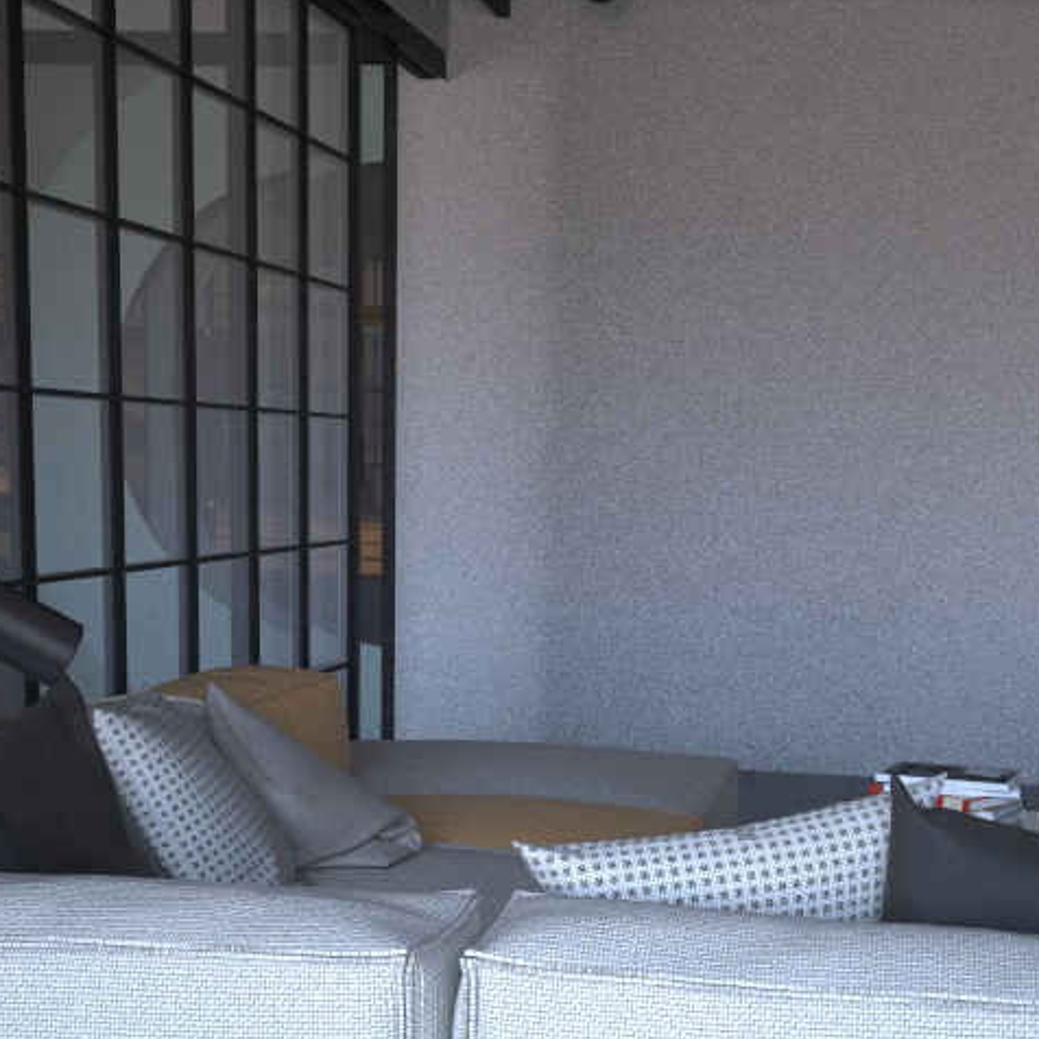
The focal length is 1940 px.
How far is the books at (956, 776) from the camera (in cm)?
385.5
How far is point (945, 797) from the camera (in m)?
3.832
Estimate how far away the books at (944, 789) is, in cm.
385.7
